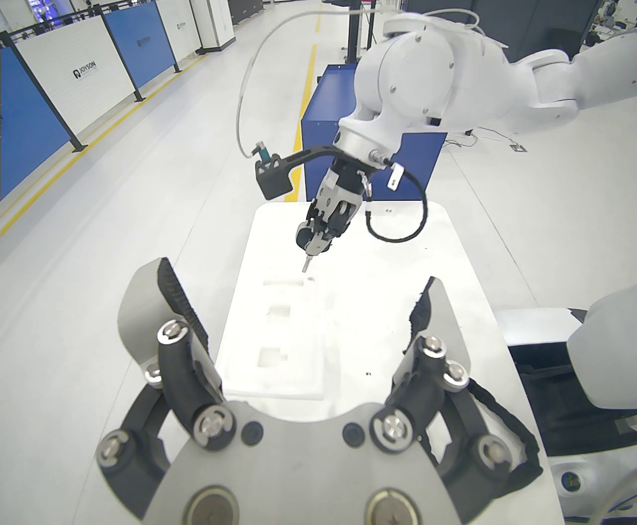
Which has the larger depth value, pixel (x=115, y=256) or pixel (x=172, y=84)?
pixel (x=172, y=84)
What distance separates pixel (x=207, y=396) from the camera?
6.9cm
Between pixel (x=284, y=255) and pixel (x=139, y=218), which is at greater depth?
pixel (x=139, y=218)
150cm: is pixel (x=363, y=268) farther than that from the camera?
no
Tell me the distance between the camera and pixel (x=284, y=217).
75.5cm
how far is it pixel (x=363, y=268) to pixel (x=172, y=84)
494.9cm
